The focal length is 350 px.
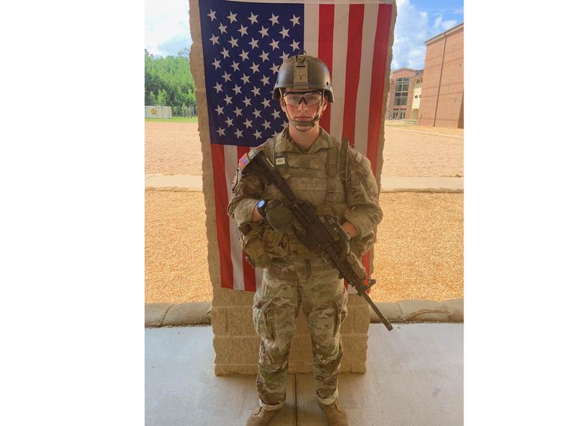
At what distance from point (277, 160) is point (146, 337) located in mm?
2867

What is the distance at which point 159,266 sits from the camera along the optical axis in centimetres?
636

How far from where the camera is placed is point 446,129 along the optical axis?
14.9 metres

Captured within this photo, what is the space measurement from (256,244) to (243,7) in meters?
1.97

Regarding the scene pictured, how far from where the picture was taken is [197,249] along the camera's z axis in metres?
7.03

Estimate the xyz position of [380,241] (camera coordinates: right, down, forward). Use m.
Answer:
(2.06, 0.59, 7.30)

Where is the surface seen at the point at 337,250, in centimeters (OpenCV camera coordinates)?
(36, 25, 233)

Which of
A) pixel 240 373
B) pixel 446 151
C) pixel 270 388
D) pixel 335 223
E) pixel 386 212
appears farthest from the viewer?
pixel 446 151

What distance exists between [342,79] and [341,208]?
1.25 m

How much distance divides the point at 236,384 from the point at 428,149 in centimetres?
1320

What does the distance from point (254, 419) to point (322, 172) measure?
2087 millimetres

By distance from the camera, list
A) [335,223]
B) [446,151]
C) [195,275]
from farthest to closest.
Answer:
[446,151] → [195,275] → [335,223]

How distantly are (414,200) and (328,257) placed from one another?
7612 mm

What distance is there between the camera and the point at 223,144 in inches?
125

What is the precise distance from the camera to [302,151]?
2422 mm

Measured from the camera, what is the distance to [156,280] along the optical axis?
5888mm

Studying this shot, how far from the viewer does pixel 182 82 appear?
31.3 feet

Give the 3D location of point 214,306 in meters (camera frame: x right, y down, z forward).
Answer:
(-0.68, 0.92, 3.50)

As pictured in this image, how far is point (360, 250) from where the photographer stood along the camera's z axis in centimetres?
259

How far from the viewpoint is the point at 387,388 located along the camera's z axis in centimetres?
328

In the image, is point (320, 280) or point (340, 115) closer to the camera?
point (320, 280)

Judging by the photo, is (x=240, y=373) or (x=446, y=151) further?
(x=446, y=151)

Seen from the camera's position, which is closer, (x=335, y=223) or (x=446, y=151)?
(x=335, y=223)
